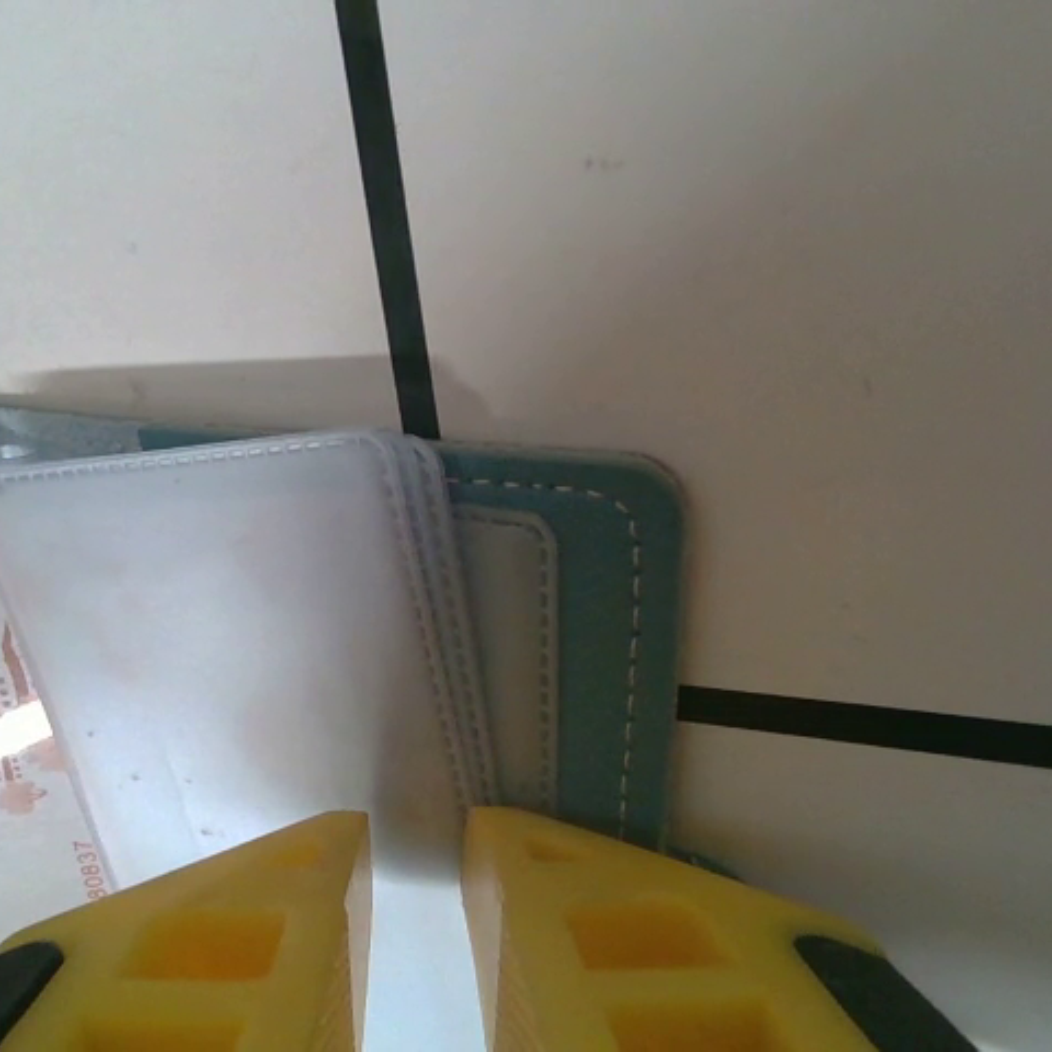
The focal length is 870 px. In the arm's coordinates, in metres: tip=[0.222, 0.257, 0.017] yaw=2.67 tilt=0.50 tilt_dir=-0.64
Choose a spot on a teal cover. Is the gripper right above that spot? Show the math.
Teal cover: pixel (603, 636)
Spot straight below the gripper: (429, 847)
Gap right in the image ≈ 0.017 m
Gap up in the image ≈ 0.029 m
Image right, in the arm's axes = (cos(yaw), sin(yaw)) = (cos(2.67), sin(2.67)) = (-0.891, 0.454)
Image up, in the arm's axes = (-sin(yaw), cos(yaw)) = (-0.454, -0.891)
Move = gap right × image right + gap up × image up = 0.017 × (-0.891, 0.454) + 0.029 × (-0.454, -0.891) = (-0.028, -0.018) m
Target = tip + move = (0.222, 0.257) + (-0.028, -0.018) = (0.194, 0.239) m
Distance to move = √((-0.028)² + (-0.018)²) = 0.033 m
Lined up (within 0.02 m)? 0.033 ≥ 0.02, so no
